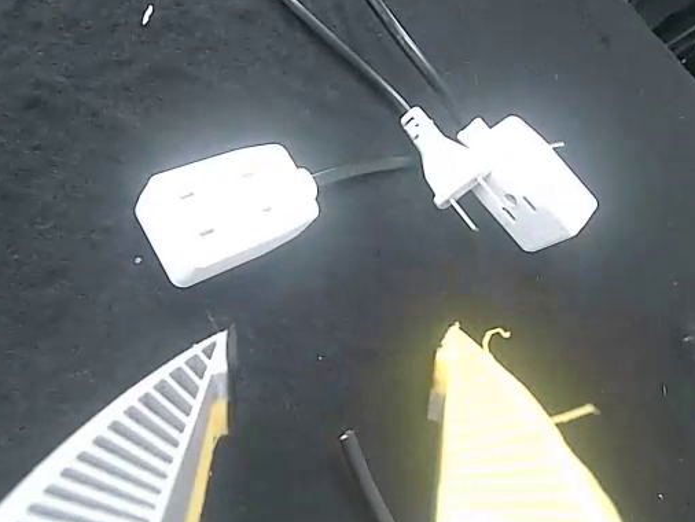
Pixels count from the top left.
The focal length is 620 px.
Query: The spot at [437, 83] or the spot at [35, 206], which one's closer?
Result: the spot at [35, 206]
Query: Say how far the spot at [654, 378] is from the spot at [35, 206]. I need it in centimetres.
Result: 24.1cm
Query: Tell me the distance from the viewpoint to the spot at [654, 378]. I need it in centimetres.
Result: 26.6cm
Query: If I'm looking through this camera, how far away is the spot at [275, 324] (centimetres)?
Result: 19.3cm
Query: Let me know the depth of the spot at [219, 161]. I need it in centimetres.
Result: 18.4cm
